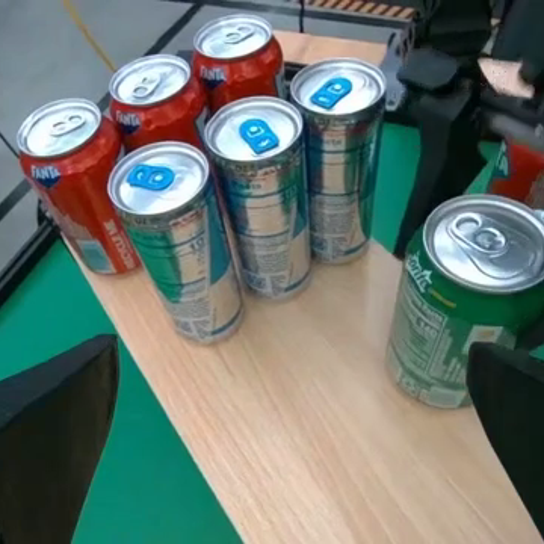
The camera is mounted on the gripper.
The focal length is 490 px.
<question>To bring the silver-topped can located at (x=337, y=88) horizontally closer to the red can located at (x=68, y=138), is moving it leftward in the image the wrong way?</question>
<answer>No.</answer>
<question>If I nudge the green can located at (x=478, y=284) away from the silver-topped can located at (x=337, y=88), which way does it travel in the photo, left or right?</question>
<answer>Right.</answer>
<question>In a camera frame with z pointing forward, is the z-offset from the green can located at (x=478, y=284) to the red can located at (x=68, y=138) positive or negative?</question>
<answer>Positive.</answer>
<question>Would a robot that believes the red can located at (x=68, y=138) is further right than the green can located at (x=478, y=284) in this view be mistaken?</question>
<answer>Yes.</answer>
